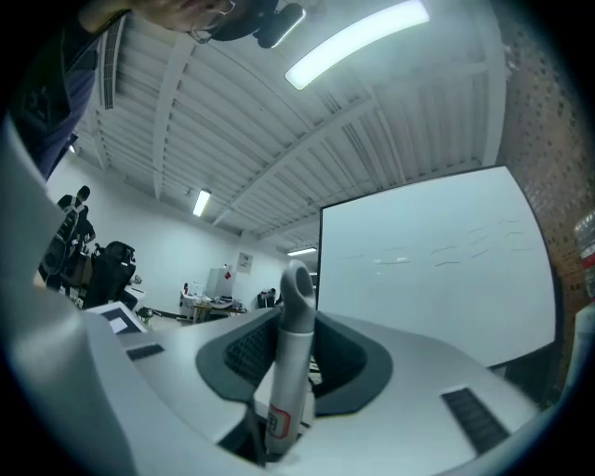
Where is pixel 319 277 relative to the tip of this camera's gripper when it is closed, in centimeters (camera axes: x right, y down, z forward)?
(12.7, 17.0, 61.4)

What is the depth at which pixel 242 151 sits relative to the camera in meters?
1.764

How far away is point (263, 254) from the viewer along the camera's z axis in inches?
177.34

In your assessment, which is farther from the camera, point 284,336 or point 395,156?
point 395,156

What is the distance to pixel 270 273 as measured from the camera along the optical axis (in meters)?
4.469

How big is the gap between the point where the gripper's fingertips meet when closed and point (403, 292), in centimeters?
58.4

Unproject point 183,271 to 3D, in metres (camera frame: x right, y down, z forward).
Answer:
(-2.866, 0.898, 2.919)

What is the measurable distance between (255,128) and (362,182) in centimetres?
176.7

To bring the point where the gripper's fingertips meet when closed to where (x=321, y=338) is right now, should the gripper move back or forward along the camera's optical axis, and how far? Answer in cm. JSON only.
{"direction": "back", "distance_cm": 2.7}

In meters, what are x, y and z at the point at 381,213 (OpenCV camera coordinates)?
(0.429, -0.113, 0.640)

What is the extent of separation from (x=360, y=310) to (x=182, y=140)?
2830mm

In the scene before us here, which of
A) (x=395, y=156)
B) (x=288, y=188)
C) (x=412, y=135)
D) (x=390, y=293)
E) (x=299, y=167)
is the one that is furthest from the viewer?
(x=288, y=188)

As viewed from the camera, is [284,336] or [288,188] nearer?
[284,336]

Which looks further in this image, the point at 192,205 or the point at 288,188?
the point at 192,205

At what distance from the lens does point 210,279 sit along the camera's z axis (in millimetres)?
3208

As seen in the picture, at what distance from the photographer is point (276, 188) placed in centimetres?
246.2

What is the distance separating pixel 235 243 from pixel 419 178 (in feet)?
15.142

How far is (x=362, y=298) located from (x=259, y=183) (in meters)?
2.137

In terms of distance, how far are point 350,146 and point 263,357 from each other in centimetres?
204.7

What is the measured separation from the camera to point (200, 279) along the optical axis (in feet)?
10.318

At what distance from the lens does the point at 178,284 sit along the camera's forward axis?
2.754 metres

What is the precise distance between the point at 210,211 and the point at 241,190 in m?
1.496

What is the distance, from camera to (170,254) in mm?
2791

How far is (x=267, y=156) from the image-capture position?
185.0 cm

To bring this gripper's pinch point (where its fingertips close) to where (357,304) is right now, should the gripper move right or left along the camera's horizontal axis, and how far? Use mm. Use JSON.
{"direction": "right", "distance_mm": 275}

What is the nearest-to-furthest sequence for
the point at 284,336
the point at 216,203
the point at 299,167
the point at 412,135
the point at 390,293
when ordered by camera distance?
1. the point at 284,336
2. the point at 390,293
3. the point at 412,135
4. the point at 299,167
5. the point at 216,203

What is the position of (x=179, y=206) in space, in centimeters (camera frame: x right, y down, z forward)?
(-319.1, -78.6, 312.6)
